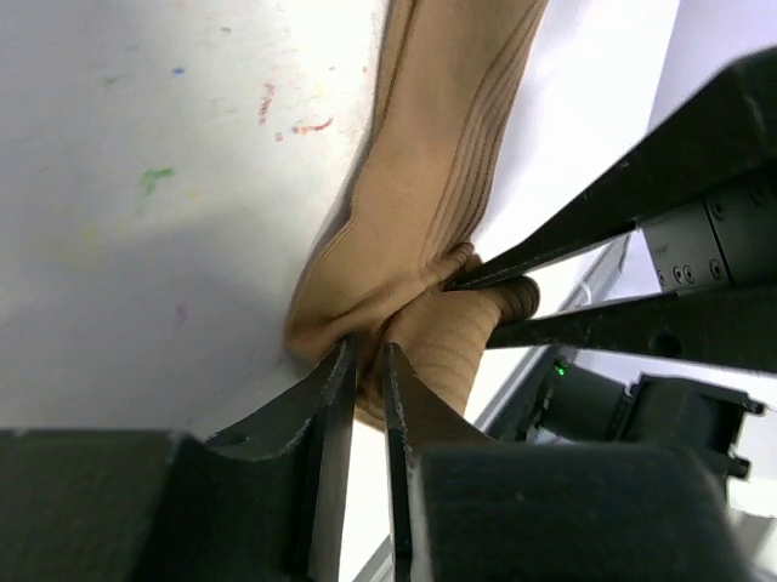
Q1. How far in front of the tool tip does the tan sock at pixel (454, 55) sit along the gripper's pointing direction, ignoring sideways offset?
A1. 7.4 cm from the fingertips.

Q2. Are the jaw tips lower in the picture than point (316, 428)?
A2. No.

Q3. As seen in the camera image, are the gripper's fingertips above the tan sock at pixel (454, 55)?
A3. No.

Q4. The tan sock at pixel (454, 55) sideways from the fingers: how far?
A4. Should be 2.7 cm right.

